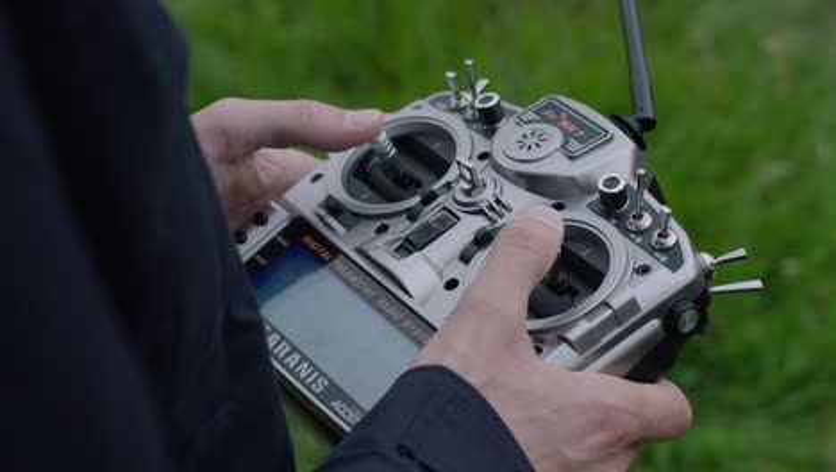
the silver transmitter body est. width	15.6 cm.
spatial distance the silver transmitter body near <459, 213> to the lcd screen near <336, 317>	5.7 cm.
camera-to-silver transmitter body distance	72.3 cm.
